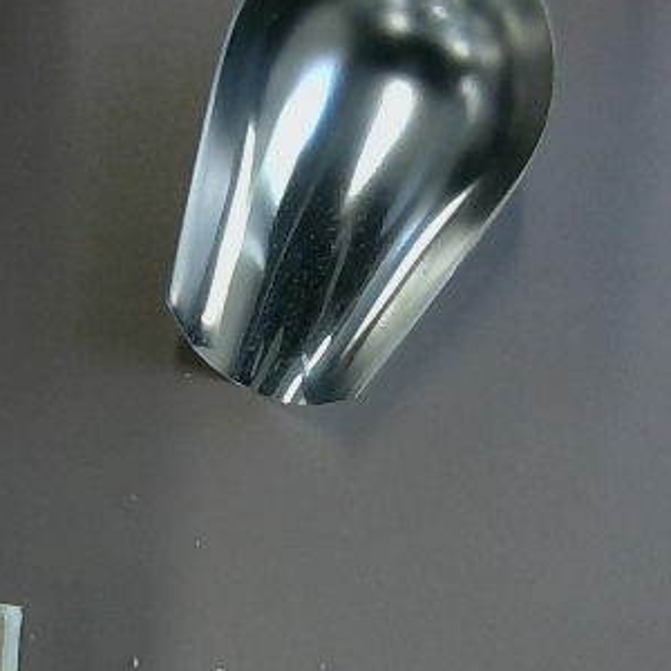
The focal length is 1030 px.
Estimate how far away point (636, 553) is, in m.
0.343
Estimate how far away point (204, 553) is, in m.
0.349
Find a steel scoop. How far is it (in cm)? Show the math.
Position in the image: (358, 153)
Edges: (201, 126), (506, 198)
Apparent span = sqrt((506 - 201)**2 + (198 - 126)**2) = 313 px
Physical span ~ 9.4 cm
Distance = focal length * physical span / apparent span = 1030 * 9.4 / 313 = 30.9 cm
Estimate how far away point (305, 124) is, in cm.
31.8
